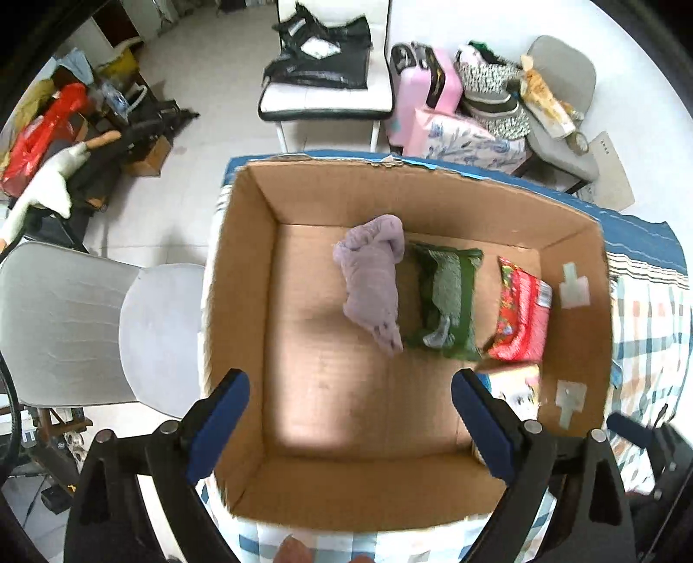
Query: For this photo, is point (402, 153) or point (484, 412) closer to the camera?
Result: point (484, 412)
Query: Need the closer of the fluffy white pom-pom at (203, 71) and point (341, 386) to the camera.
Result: not in this picture
Query: Need depth of point (322, 227) from the camera. Give it in m. Round it.
Result: 0.27 m
